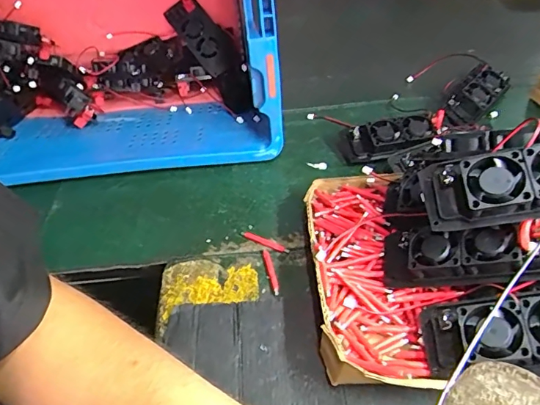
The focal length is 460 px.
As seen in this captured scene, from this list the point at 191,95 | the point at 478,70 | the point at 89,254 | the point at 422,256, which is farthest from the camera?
the point at 191,95

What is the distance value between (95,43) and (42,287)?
56.5cm

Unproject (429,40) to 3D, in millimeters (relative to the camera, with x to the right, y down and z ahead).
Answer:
(453, -459, 1302)

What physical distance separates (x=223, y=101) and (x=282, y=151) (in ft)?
0.52

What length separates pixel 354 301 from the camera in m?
0.39

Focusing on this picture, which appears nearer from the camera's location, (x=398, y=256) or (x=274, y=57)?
(x=398, y=256)

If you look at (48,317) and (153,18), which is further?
(153,18)

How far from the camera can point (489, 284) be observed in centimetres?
34.2

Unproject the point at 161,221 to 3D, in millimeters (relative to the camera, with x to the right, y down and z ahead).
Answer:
(-126, 22, 534)

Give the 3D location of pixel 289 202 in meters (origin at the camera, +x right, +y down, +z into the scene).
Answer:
(0.023, 0.000, 0.534)

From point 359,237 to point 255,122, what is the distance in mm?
281

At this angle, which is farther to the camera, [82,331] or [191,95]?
[191,95]

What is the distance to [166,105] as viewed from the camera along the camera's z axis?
0.71 m

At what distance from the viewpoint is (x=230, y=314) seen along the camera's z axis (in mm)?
420

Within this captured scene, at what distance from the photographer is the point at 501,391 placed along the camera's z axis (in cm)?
21.4

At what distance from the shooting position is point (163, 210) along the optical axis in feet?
1.79

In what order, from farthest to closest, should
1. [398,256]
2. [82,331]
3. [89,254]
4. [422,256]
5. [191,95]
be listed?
[191,95] > [89,254] > [398,256] > [422,256] > [82,331]

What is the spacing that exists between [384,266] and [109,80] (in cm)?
52.8

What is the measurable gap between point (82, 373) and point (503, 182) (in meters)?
0.30

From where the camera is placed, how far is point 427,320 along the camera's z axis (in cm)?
35.8

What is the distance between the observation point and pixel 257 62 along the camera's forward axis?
52.4 centimetres

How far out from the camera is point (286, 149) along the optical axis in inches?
23.99

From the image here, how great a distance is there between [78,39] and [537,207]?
716 millimetres
